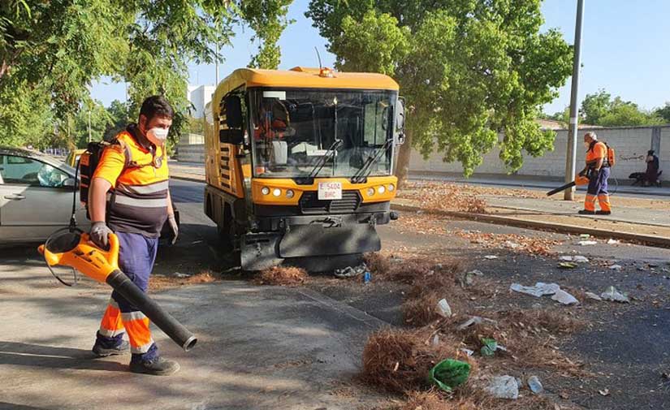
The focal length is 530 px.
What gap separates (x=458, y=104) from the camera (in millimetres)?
15969

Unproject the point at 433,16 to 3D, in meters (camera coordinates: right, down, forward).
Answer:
(2.97, -5.70, 16.11)

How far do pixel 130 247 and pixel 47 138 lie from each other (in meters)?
33.5

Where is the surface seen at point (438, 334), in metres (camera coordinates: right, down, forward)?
(0.88, 1.10, 4.53)

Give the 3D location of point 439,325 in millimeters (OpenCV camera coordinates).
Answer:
(940, 1086, 4781)

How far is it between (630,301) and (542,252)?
2.60m

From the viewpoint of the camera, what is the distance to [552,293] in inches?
235

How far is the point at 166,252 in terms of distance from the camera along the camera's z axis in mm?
9000

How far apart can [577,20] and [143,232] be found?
1483cm

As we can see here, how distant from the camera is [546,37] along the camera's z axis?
16.9m

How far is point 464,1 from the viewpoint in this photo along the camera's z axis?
1677 centimetres

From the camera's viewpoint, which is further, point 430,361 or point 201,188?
point 201,188

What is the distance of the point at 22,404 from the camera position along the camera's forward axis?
133 inches

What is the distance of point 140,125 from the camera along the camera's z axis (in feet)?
12.7

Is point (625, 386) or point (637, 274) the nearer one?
point (625, 386)

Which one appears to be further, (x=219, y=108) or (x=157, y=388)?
(x=219, y=108)

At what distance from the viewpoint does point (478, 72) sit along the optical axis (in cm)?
1634

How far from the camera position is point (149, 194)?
3877 millimetres

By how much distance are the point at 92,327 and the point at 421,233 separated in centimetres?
698

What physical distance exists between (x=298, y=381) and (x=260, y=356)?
59cm

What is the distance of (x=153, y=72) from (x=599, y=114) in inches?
2578

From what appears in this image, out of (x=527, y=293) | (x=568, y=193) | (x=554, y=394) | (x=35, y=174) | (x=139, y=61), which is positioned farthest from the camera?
(x=568, y=193)

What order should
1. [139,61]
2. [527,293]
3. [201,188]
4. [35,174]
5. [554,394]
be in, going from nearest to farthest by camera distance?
[554,394] < [527,293] < [35,174] < [139,61] < [201,188]
